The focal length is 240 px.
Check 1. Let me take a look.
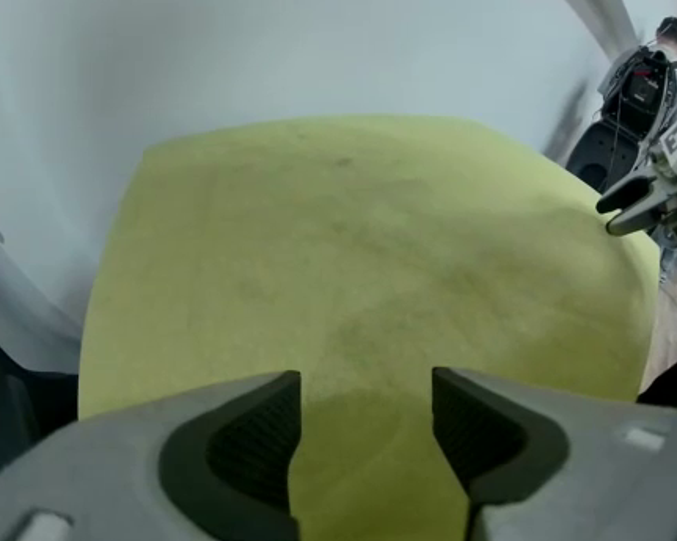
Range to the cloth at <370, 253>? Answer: Roughly 18.0 centimeters from the viewpoint.
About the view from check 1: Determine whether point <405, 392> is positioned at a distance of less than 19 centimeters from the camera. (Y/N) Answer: Y.
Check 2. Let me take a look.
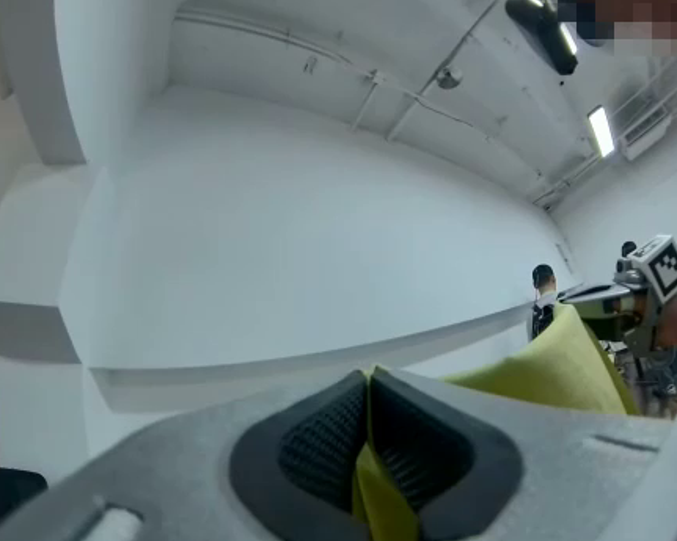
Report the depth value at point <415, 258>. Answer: About 129.2 centimeters.
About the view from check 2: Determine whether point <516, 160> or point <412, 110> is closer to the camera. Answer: Point <412, 110>, I think.
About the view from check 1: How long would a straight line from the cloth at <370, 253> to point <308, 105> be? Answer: The distance is about 46.8 centimeters.
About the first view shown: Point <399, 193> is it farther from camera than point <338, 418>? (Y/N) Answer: Y.
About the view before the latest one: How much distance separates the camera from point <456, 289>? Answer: 15.9 centimeters, roughly.
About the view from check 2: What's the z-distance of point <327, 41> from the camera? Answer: Roughly 120.0 centimeters from the viewpoint.
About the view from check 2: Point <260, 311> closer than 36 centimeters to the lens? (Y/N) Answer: N.
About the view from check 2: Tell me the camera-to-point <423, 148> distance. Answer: It's roughly 201.2 centimeters from the lens.
